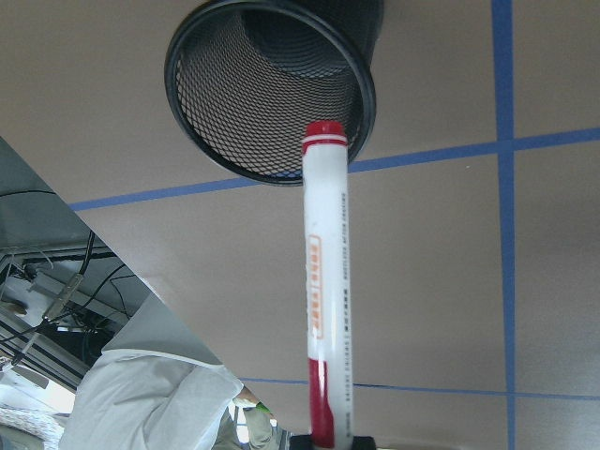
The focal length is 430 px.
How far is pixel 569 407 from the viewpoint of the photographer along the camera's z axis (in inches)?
22.17

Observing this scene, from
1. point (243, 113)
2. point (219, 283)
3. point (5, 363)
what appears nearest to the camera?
point (243, 113)

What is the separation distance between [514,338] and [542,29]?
1.121 ft

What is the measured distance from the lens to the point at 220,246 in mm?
459

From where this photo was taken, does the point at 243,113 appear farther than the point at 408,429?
No

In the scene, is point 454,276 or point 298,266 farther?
point 298,266

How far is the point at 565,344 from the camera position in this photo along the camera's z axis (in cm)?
45.8

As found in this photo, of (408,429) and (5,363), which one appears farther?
(5,363)

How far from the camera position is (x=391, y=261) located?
0.416m

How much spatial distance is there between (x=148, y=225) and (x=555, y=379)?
1.646 ft

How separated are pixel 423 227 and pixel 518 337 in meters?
0.197

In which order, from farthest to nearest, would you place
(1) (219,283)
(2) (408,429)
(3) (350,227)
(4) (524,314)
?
(2) (408,429), (1) (219,283), (4) (524,314), (3) (350,227)

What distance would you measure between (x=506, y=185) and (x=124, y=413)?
0.912 metres

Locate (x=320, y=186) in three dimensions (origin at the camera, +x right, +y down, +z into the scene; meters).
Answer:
(0.006, -0.013, 0.136)

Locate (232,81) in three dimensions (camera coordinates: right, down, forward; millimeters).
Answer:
(-38, -83, 248)

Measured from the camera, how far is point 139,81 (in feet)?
1.063

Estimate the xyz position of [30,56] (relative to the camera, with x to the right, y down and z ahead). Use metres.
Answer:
(-0.205, -0.129, 0.329)

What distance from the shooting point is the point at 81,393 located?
103.2cm

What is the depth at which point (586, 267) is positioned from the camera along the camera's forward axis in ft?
1.203

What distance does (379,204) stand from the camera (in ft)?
1.197

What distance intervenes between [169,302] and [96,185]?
210mm

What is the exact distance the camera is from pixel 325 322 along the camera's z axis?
0.136m

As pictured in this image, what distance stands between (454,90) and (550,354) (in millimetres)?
354
